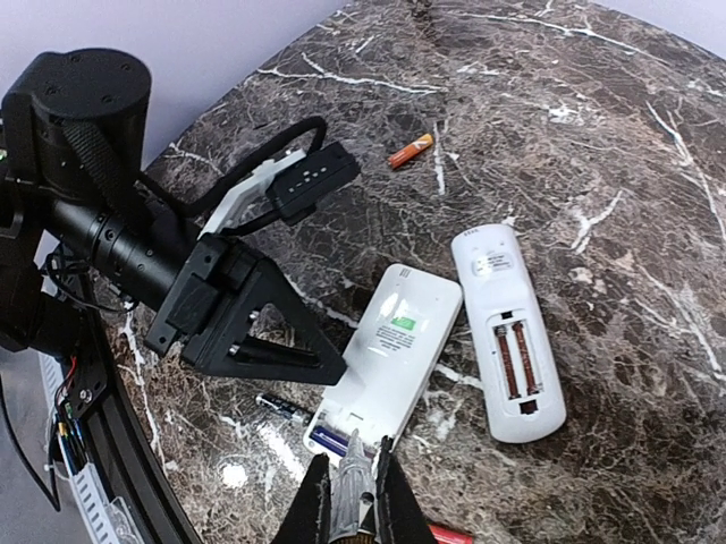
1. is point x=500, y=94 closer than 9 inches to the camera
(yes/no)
no
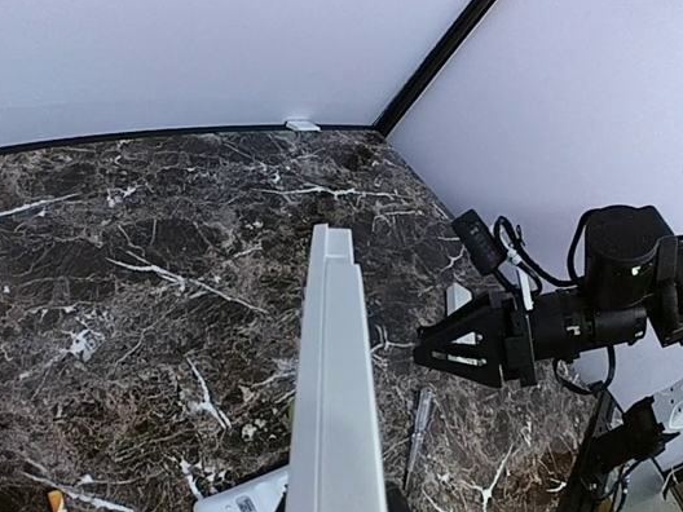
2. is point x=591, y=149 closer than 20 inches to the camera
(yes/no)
no
